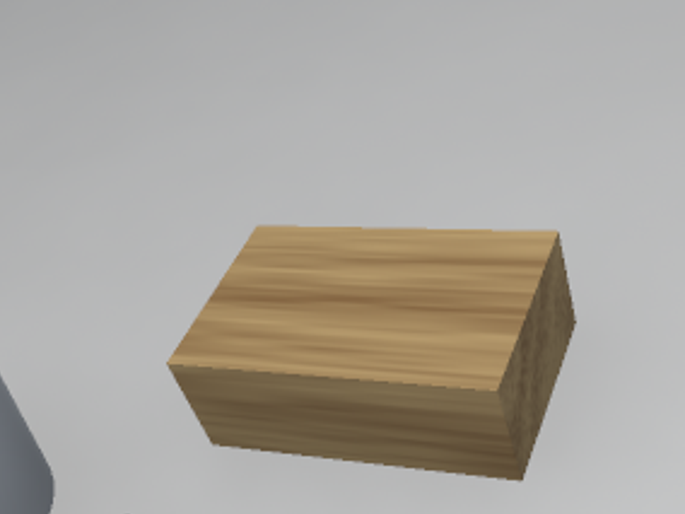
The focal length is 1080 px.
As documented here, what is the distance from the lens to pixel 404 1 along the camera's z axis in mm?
445

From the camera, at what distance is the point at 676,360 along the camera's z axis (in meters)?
0.253

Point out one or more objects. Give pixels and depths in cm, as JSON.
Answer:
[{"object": "block", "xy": [382, 346], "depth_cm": 24.2}]

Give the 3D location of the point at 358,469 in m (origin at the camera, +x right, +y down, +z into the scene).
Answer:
(0.004, 0.051, 0.256)

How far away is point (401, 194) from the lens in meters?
0.340

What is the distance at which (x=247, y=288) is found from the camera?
0.274 m

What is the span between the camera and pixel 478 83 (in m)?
0.379

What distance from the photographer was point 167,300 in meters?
0.332

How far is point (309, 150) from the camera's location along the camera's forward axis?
0.376m

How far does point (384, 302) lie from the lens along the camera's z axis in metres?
0.253
